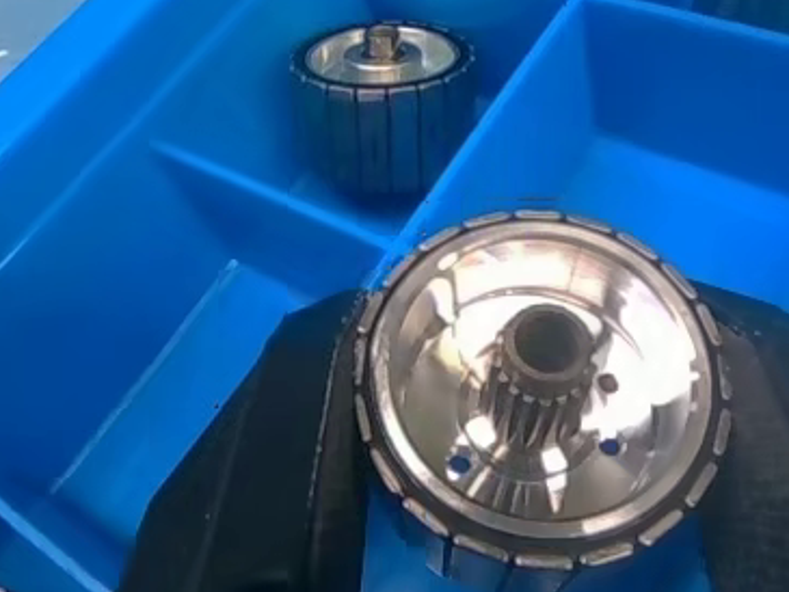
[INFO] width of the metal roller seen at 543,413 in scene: 3.5 cm
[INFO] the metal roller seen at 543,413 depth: 7.9 cm
